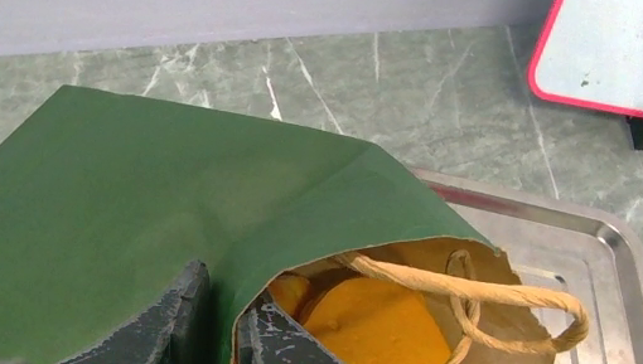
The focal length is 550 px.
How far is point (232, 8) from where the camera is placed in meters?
0.481

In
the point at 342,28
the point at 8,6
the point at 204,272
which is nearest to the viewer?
the point at 204,272

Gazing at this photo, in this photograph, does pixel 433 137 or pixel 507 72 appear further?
pixel 507 72

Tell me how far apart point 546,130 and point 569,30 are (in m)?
0.090

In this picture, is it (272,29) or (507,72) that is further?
(507,72)

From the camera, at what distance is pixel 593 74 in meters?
0.502

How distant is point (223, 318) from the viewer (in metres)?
0.112

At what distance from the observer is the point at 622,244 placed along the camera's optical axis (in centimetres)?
46.3

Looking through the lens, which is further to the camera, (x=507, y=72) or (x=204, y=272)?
(x=507, y=72)

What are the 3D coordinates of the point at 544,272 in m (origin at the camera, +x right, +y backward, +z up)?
(0.167, -0.436, -0.070)

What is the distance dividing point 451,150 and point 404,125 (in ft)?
0.150

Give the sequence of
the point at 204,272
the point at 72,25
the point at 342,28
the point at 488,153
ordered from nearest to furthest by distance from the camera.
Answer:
the point at 204,272, the point at 72,25, the point at 488,153, the point at 342,28

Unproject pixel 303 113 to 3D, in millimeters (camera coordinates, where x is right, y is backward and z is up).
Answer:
(-17, -472, 58)

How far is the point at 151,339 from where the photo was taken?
0.087 m

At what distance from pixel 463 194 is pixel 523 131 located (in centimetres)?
11.2

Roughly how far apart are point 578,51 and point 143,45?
14.59 inches

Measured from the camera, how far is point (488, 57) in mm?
571

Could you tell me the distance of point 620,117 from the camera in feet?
1.843

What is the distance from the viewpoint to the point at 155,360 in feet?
0.250

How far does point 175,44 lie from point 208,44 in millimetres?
30

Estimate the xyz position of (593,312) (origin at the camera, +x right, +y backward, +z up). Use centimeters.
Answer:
(19.9, -42.8, -9.8)

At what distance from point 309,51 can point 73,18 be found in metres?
0.210

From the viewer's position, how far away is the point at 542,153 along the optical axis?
0.512 m
